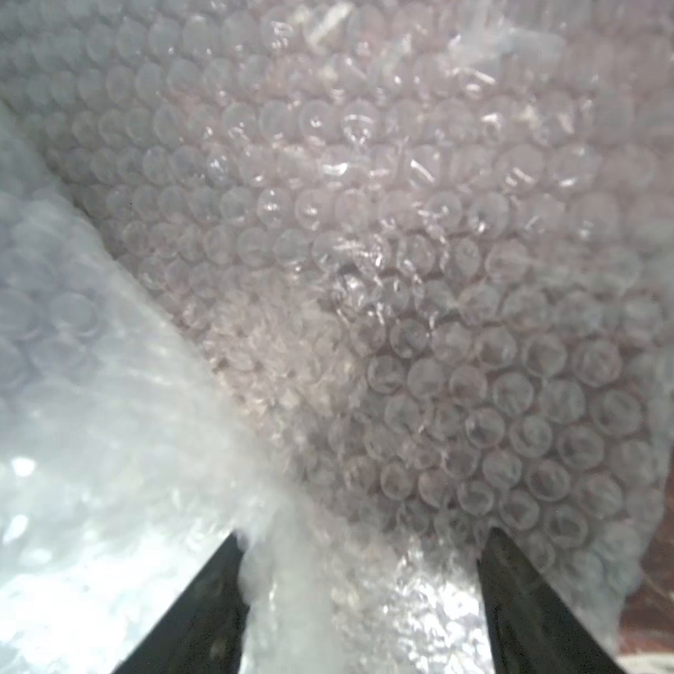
### Looking down the gripper's axis, how far ahead of the tips is the bubble wrap at x=388, y=195?
A) 0.140 metres
B) 0.292 metres
C) 0.032 metres
D) 0.067 metres
C

### Is the pointing axis of your fingers within 0.04 metres of the bubble wrap at x=388, y=195?
A) No
B) Yes
A

